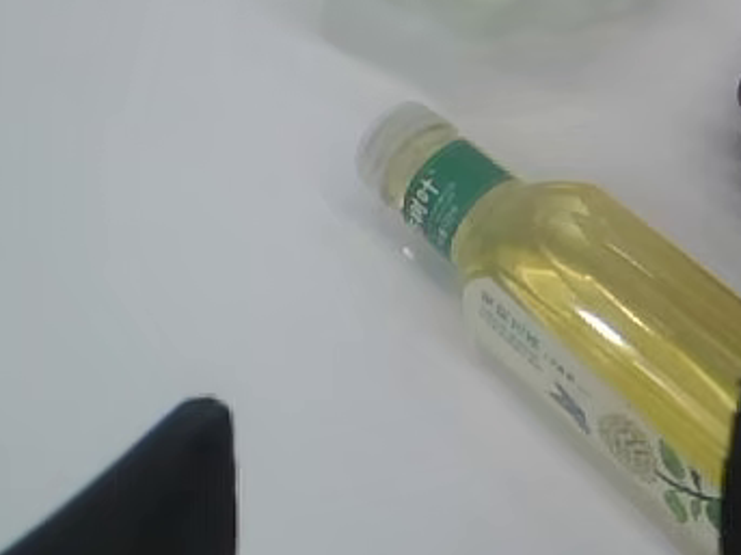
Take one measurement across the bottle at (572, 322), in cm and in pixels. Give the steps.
Actual size ≈ 7.1 cm
Opposite edges: (518, 377), (660, 235)
Apparent size = √((660 - 518)² + (377 - 235)²) = 201 px
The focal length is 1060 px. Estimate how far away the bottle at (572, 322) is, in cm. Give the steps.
Distance = focal length × actual size / apparent size = 1060 × 7.1 / 201 = 37.4 cm
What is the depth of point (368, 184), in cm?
42.2
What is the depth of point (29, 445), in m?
0.38
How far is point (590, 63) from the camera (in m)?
0.50
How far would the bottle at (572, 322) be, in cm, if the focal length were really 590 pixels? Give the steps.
Distance = focal length × actual size / apparent size = 590 × 7.1 / 201 = 20.8 cm
